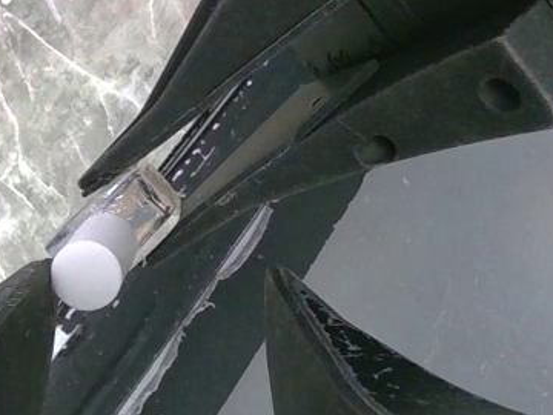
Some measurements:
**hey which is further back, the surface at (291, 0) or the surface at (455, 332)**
surface at (455, 332)

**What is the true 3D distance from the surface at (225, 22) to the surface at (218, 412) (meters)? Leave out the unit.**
0.321

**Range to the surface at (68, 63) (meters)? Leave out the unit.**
0.381

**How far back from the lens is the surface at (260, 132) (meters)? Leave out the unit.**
0.189

